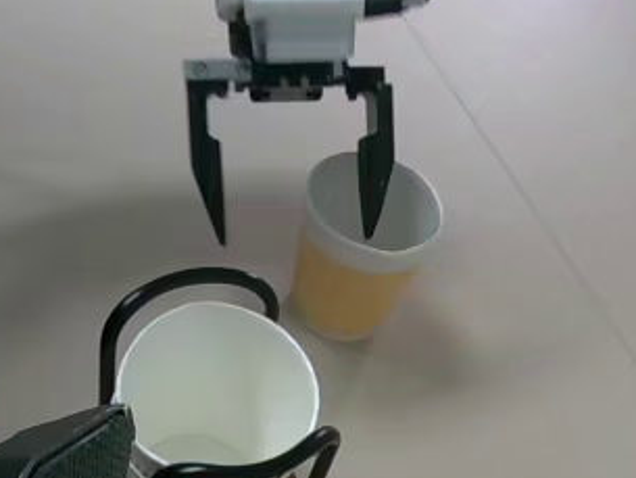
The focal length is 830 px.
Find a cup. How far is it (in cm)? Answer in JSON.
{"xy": [351, 278], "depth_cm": 41.5}
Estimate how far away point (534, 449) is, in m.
0.44
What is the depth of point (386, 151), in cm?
40.0
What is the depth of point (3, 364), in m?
0.39
